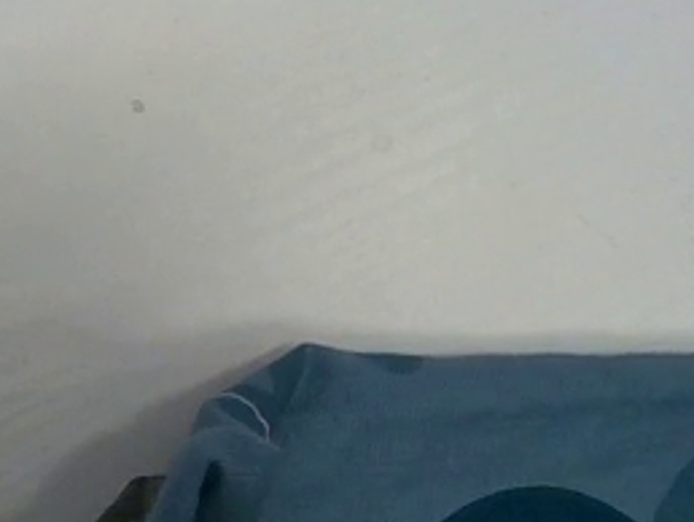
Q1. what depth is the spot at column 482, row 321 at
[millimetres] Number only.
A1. 182

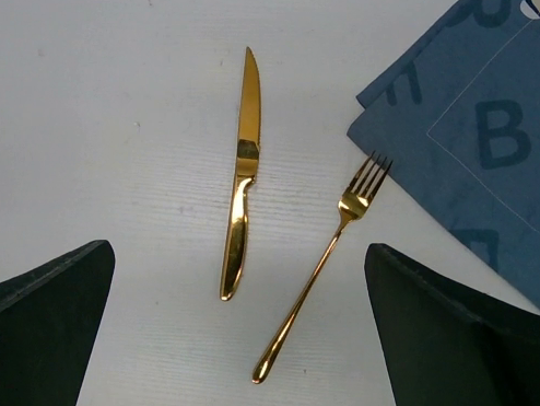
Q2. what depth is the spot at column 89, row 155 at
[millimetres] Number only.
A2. 366

